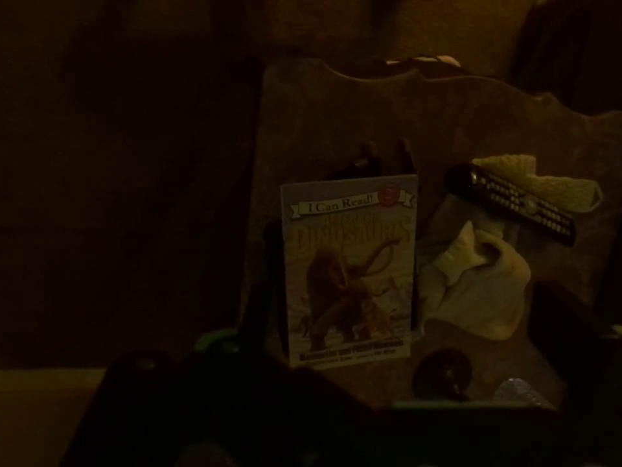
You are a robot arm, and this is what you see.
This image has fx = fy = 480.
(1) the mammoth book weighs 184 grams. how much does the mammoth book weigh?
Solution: 184 grams
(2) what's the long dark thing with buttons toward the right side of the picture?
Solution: it looks like a remote control.
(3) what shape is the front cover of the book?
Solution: the cover is rectangular.
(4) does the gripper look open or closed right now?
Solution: it's too dark to tell for sure whether the gripper is open or closed.
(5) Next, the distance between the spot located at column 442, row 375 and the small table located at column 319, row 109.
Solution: About 0.413 m.
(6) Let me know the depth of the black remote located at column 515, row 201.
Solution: About 0.564 m.
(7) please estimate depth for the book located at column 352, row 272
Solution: About 0.536 m.
